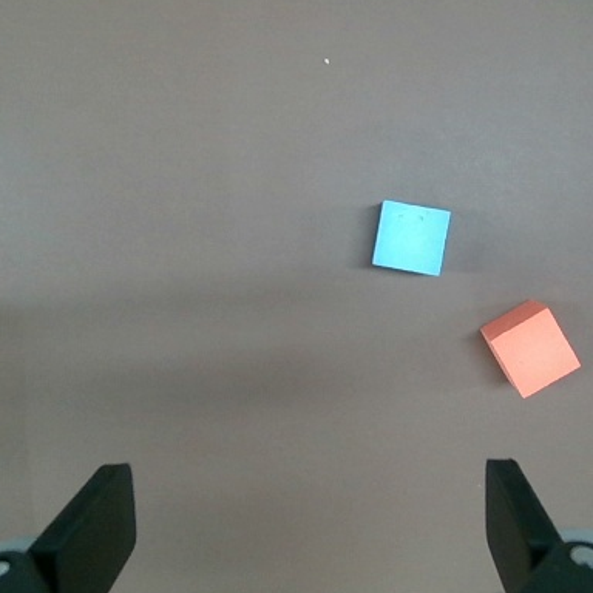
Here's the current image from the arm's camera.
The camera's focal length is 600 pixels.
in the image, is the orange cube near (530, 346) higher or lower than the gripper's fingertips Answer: The orange cube near (530, 346) is higher in the image.
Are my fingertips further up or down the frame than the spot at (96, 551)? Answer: The fingertips are further up in the frame.
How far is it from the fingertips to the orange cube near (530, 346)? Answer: Measured from the fingertips, the orange cube near (530, 346) is 41.4 cm away.
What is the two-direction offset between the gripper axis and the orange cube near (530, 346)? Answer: To center the orange cube near (530, 346) on the tool axis, the gripper moves 17.7 cm right and 6.7 cm down.
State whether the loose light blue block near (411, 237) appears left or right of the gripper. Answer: Relative to my fingers, the loose light blue block near (411, 237) is on my right.
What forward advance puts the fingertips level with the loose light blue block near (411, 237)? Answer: The forward offset of the loose light blue block near (411, 237) from the gripper's fingertips along the approach axis is 37.9 cm.
